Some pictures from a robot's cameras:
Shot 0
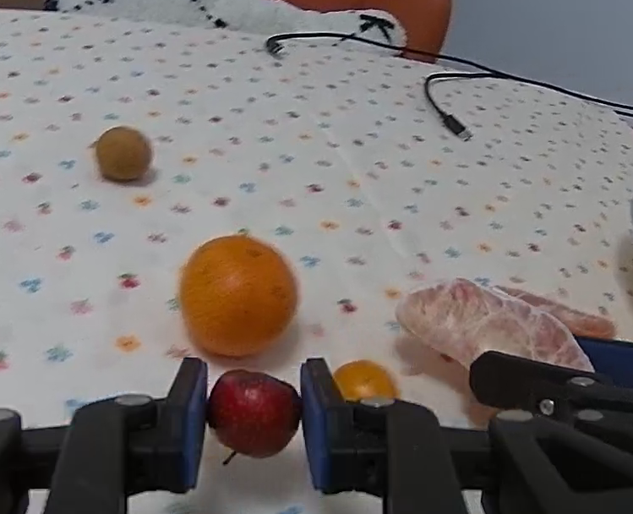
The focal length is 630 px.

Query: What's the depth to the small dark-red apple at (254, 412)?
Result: ~0.134 m
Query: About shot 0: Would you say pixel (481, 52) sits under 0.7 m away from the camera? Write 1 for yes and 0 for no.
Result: 0
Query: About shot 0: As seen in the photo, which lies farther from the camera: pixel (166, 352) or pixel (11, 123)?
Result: Pixel (11, 123)
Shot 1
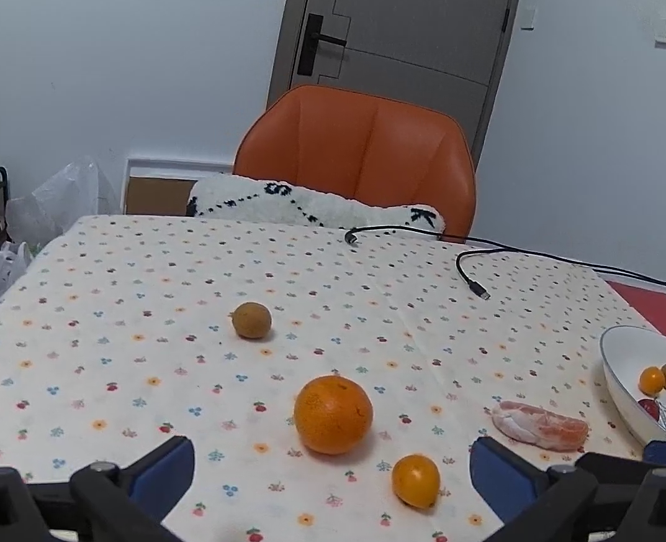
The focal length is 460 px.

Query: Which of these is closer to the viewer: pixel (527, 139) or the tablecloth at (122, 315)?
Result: The tablecloth at (122, 315)
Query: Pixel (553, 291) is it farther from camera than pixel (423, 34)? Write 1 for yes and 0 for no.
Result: 0
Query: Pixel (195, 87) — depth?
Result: ~1.530 m
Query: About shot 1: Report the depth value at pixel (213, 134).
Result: ~1.624 m
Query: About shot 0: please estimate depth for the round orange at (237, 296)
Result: ~0.200 m
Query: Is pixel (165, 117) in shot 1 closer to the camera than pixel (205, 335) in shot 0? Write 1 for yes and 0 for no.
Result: 0
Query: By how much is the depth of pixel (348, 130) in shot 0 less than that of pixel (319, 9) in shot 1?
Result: 1.085 m
